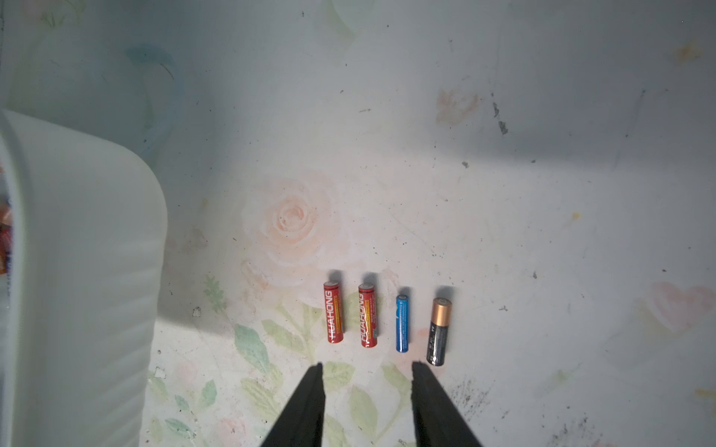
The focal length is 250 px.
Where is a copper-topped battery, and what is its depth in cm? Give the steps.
Location: (441, 303)
Edges: (439, 325), (442, 298)
Size in the image = √((442 - 439)² + (325 - 298)²) = 27 px
True size ≈ 2.0 cm
Distance = focal length × true size / size in the image = 250 × 2.0 / 27 = 18.5 cm
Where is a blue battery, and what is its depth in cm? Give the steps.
Location: (401, 300)
Edges: (402, 294), (402, 352)
Size in the image = 352 - 294 = 58 px
True size ≈ 4.6 cm
Distance = focal length × true size / size in the image = 250 × 4.6 / 58 = 19.8 cm
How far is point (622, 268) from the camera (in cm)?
17.4
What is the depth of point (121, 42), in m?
0.23
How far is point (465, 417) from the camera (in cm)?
21.3
